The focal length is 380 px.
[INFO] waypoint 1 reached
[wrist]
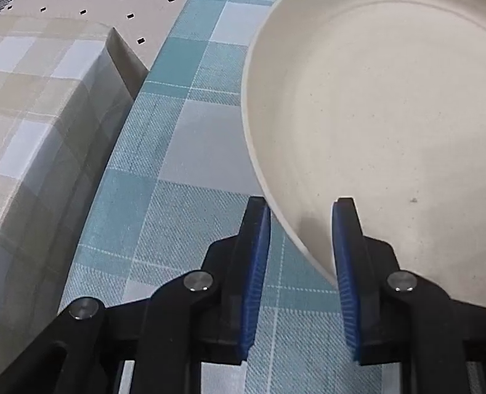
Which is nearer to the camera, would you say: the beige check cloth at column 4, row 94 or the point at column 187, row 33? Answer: The point at column 187, row 33.
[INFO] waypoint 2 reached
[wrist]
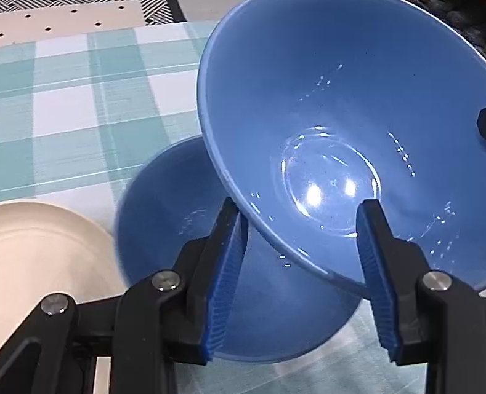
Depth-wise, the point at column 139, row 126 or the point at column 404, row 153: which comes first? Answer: The point at column 404, row 153.
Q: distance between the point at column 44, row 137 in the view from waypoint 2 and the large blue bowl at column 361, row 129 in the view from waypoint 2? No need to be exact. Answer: 427 mm.
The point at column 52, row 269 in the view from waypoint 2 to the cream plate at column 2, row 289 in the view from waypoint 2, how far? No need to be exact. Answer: 65 mm.
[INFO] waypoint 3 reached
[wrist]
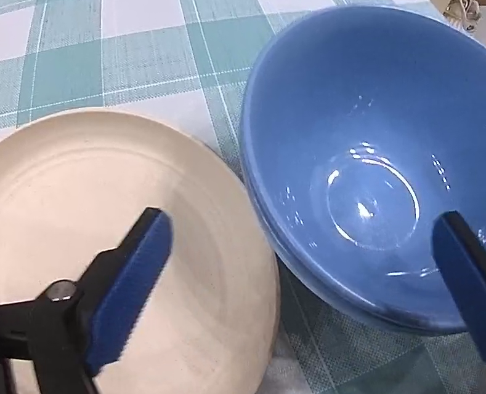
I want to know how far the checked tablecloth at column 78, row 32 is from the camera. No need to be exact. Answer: 334 mm.
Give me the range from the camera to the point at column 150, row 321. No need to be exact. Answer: 229 mm.
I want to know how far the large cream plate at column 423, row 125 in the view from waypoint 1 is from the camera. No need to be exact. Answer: 183 mm.
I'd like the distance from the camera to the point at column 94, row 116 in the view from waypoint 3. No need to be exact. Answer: 256 mm.
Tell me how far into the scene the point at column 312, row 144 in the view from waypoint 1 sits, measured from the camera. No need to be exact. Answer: 178 mm.
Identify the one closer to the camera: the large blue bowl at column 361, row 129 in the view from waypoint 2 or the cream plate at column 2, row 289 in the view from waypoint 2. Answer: The large blue bowl.
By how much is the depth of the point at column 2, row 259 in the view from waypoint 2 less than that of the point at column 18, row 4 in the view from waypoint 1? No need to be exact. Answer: 984 mm.
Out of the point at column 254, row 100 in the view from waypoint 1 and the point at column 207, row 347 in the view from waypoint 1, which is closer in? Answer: The point at column 207, row 347 in the view from waypoint 1.
